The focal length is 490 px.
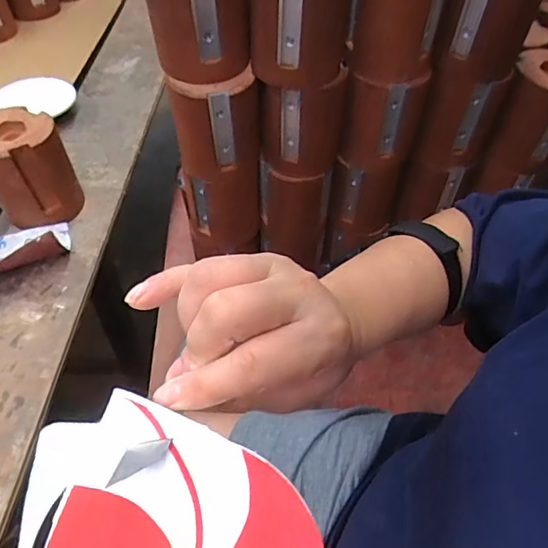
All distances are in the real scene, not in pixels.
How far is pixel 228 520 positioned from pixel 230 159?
13.74 inches

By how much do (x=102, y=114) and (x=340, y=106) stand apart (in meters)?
0.360

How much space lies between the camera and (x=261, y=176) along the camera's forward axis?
512 millimetres

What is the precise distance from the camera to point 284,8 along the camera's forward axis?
36.2 cm

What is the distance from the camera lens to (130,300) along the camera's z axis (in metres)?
0.205

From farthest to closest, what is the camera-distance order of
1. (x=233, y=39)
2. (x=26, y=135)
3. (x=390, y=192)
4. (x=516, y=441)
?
(x=390, y=192), (x=26, y=135), (x=233, y=39), (x=516, y=441)

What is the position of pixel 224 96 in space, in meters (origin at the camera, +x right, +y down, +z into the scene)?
(-0.041, -0.150, 0.410)

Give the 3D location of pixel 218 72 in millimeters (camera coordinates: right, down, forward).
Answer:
(-46, -169, 406)

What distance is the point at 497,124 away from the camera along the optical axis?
0.458m

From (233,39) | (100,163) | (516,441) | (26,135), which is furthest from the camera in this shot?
(100,163)

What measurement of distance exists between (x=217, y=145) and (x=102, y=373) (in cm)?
79.1

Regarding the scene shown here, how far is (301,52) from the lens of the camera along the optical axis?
15.14 inches

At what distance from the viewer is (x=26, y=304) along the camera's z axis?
46.9 cm

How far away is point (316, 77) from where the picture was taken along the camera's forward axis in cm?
40.5

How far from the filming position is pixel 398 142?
470 millimetres

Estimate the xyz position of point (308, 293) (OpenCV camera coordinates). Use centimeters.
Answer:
(1.5, 0.8, 20.4)

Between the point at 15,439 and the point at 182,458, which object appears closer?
the point at 182,458

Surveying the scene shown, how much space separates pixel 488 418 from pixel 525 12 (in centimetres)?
32.8

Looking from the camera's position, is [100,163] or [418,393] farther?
[418,393]

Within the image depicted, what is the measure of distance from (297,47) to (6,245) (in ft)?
1.148

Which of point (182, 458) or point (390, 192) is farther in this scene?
point (390, 192)

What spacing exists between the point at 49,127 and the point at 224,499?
422 millimetres

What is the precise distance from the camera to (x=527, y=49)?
45.6 centimetres
